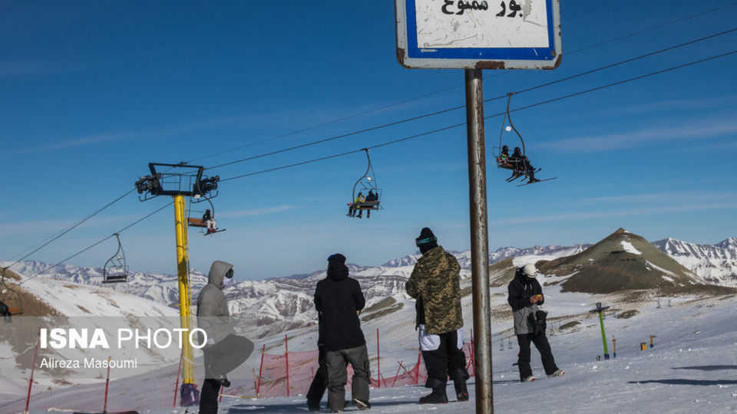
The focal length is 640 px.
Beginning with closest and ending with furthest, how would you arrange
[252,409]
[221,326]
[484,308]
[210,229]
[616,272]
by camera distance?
1. [484,308]
2. [221,326]
3. [252,409]
4. [210,229]
5. [616,272]

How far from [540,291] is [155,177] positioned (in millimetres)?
21973

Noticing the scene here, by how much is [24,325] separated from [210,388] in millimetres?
75930

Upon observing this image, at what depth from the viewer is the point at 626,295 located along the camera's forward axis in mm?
45250

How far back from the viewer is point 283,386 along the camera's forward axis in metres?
26.1

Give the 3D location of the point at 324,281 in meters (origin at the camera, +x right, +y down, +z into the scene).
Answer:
(-0.55, 0.94, 8.03)

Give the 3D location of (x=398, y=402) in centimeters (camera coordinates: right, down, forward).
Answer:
(40, 261, 856)

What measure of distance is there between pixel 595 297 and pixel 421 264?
44545mm

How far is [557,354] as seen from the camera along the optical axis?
25.1 m

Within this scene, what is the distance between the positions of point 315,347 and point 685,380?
5208 centimetres

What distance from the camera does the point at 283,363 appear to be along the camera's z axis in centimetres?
3719

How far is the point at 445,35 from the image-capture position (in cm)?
316

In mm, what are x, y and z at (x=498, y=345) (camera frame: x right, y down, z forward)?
(6904, 7352, 33969)

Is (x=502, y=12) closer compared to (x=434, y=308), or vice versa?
(x=502, y=12)

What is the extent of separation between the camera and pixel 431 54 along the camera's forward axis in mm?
3133

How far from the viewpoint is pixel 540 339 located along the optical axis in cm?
1026

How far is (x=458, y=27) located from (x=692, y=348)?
10.7m

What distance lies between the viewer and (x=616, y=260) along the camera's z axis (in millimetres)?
62594

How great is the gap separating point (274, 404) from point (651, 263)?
6349 centimetres

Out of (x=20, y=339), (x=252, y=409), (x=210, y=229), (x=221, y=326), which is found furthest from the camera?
(x=20, y=339)

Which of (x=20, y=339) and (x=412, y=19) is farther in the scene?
(x=20, y=339)

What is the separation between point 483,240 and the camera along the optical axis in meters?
3.11

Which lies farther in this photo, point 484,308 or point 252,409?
point 252,409
